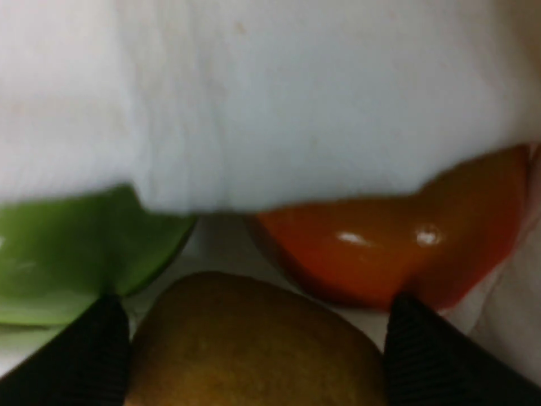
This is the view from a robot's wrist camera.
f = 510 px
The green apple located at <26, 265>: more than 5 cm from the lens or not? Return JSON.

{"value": true}

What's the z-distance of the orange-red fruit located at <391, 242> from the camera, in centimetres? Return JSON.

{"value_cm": 10.8}

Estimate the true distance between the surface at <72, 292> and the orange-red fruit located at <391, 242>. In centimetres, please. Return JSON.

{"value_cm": 6.8}

